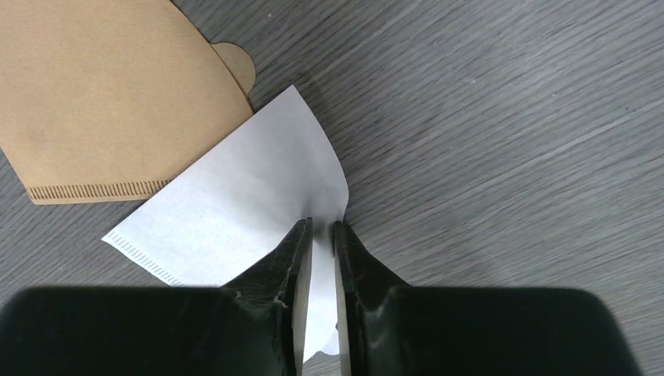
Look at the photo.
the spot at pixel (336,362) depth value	0.196 m
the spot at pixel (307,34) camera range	0.114 m
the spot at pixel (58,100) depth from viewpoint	0.131 m
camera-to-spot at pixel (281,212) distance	0.149 m
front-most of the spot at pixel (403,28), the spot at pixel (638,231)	the spot at pixel (403,28)
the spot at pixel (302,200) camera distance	0.145 m
